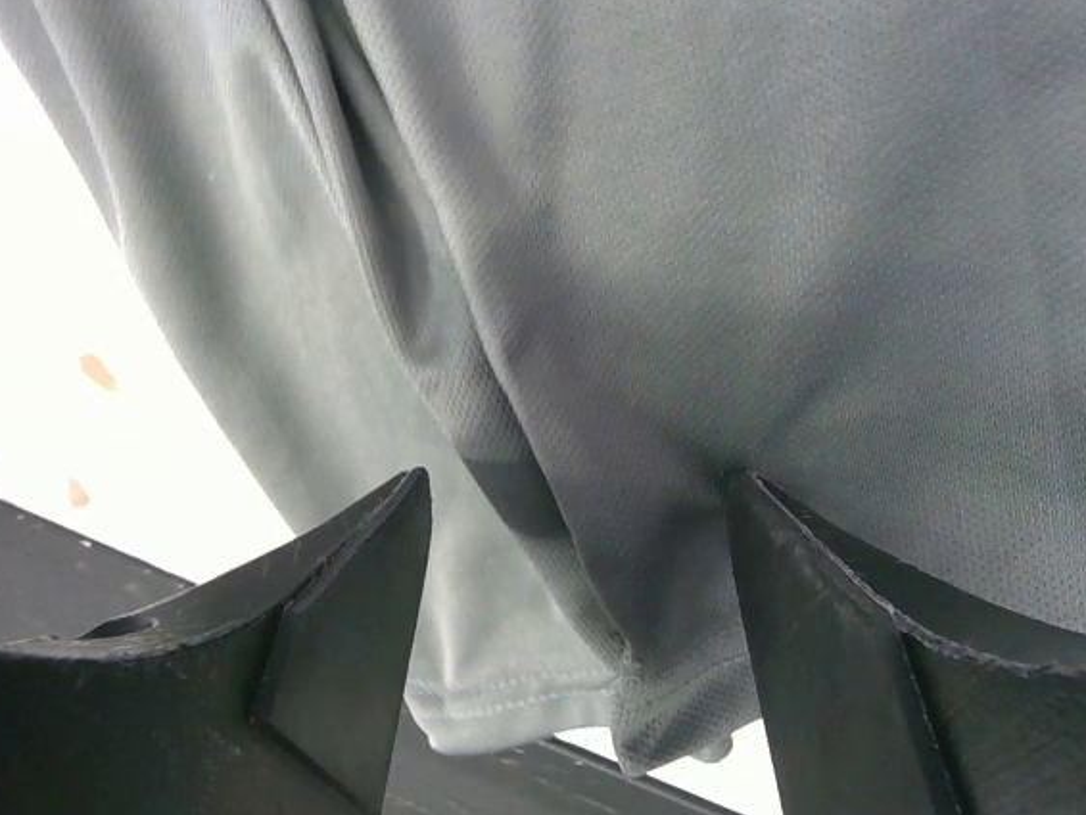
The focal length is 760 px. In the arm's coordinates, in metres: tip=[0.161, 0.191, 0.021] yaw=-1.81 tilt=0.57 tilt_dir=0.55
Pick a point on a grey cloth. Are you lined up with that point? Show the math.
Grey cloth: pixel (590, 223)
Going straight down, the gripper lands at: (578, 490)
Error right in the image ≈ -0.002 m
Error up in the image ≈ 0.051 m
Image right, in the arm's axes = (cos(yaw), sin(yaw)) = (cos(-1.81), sin(-1.81)) = (-0.237, -0.972)
Image up, in the arm's axes = (-sin(yaw), cos(yaw)) = (0.972, -0.237)
Move = error right × image right + error up × image up = -0.002 × (-0.237, -0.972) + 0.051 × (0.972, -0.237) = (0.050, -0.010) m
Goal = tip + move = (0.161, 0.191) + (0.050, -0.010) = (0.211, 0.181) m
Length of the move = √(0.050² + (-0.010)²) = 0.051 m
Lined up (within 0.02 m)? 0.051 ≥ 0.02, so no
